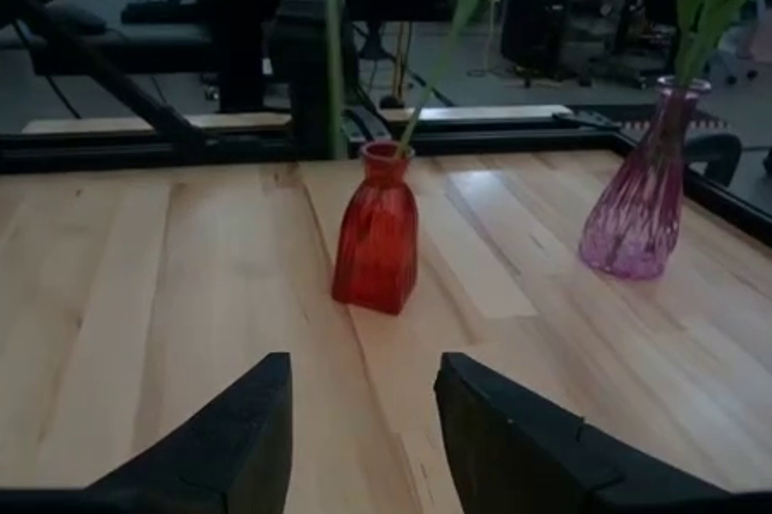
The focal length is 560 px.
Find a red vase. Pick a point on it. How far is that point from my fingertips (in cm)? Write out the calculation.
Where the fingertips would meet: at (372, 375), depth ≈ 10.9 cm
Red vase: at (377, 227), depth ≈ 37.2 cm
Forward = object depth - fingertip depth = 37.2 - 10.9 = 26.3 cm
Right of the fingertips ≈ 2.9 cm
Down from the fingertips ≈ -5.3 cm
Total distance = √(forward² + right² + down²) = √(26.3² + 2.9² + (-5.3)²) = 27.0 cm
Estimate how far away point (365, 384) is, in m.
0.335
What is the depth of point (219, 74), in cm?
94.3
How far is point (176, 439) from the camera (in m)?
0.069
